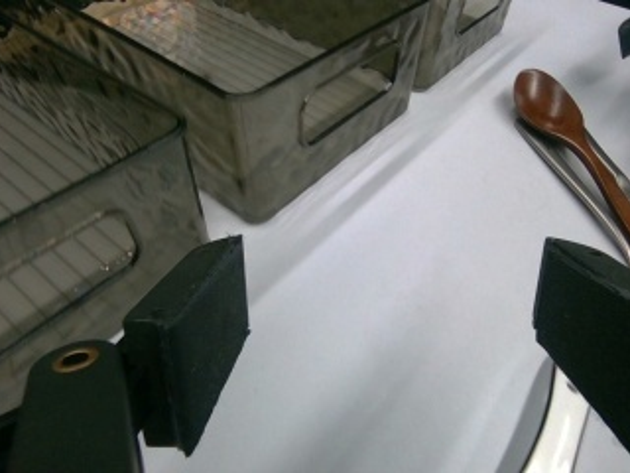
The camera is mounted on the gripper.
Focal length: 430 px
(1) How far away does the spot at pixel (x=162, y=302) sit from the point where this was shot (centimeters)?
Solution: 7.2
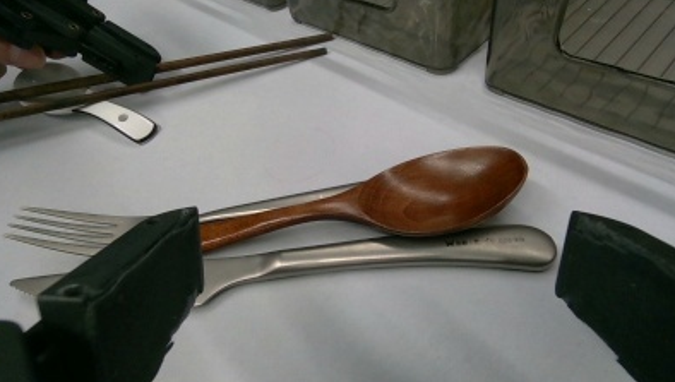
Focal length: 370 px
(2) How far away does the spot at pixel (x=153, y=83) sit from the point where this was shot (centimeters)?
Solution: 25.6
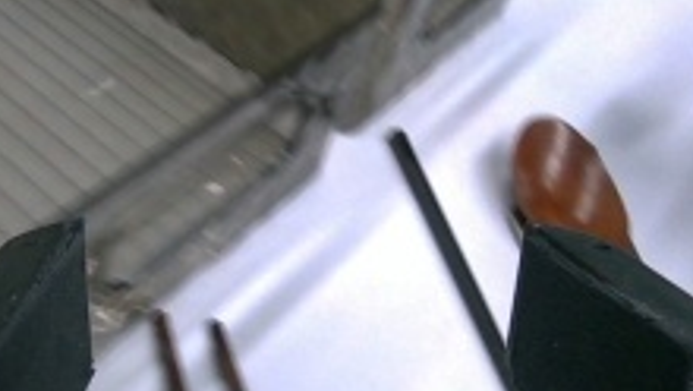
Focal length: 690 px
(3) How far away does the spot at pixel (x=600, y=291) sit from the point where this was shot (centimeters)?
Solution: 8.4
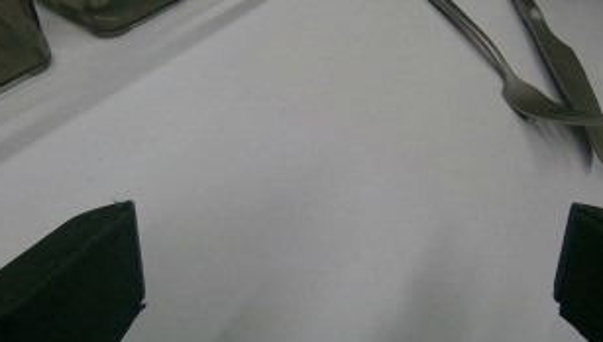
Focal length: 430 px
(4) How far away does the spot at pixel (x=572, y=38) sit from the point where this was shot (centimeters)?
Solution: 26.1
